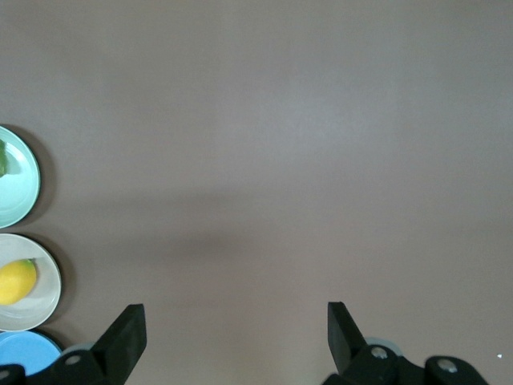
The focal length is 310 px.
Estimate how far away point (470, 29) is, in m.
0.542
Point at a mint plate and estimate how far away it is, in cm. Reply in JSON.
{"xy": [18, 185], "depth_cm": 56.7}
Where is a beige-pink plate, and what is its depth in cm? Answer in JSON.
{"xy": [47, 273], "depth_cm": 59.2}
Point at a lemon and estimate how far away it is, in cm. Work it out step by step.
Location: (17, 282)
Edges: (18, 260), (18, 301)
Size in the image = 301 − 260 = 41 px
Physical size ≈ 7.4 cm
Distance = focal length × physical size / size in the image = 310 × 7.4 / 41 = 56.0 cm
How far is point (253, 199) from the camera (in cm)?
59.1
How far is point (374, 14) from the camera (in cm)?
53.9
